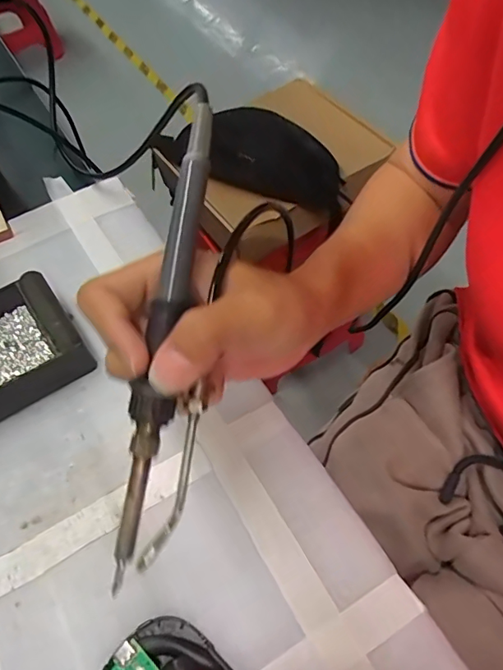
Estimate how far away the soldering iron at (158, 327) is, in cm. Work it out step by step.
Edges: (198, 103), (155, 554)
Physical size across the line of sight ≈ 19.6 cm
Size in pixels = sqrt((198 - 155)^2 + (554 - 103)^2) = 453 px
Focal length ≈ 490 px
Distance = focal length * physical size / size in pixels = 490 * 19.6 / 453 = 21.2 cm
